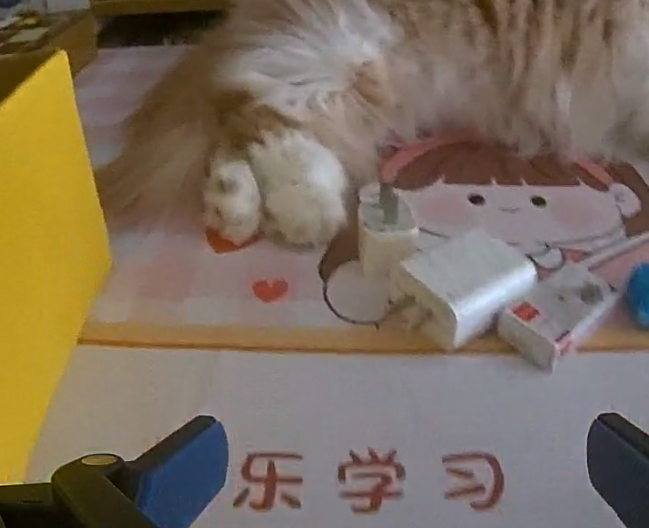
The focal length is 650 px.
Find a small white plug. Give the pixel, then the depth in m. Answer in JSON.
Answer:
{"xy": [384, 232], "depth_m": 0.299}

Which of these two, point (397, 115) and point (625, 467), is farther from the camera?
point (397, 115)

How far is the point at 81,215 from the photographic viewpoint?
11.31 inches

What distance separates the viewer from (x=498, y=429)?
0.794ft

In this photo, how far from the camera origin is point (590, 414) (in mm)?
243

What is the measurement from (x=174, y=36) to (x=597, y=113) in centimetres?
43.1

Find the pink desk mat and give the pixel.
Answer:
[580, 407]

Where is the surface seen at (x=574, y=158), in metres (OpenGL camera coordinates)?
(0.160, 0.069, -0.395)

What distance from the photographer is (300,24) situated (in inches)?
15.06

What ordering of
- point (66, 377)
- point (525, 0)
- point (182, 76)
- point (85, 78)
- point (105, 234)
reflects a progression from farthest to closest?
point (85, 78) → point (182, 76) → point (525, 0) → point (105, 234) → point (66, 377)

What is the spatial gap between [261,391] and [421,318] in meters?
0.075

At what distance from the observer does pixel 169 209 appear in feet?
1.177

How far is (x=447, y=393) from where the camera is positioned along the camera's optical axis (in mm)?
258

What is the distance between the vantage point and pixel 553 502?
0.704 ft

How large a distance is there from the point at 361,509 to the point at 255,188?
0.181 metres

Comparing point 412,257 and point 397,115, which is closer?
point 412,257

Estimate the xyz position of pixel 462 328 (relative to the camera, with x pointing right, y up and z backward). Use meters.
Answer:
(0.057, -0.027, -0.264)

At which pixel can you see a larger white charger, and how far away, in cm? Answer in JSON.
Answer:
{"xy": [468, 287], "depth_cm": 26.7}

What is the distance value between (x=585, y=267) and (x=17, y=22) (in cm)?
53.2

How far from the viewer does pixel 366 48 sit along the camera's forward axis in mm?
375
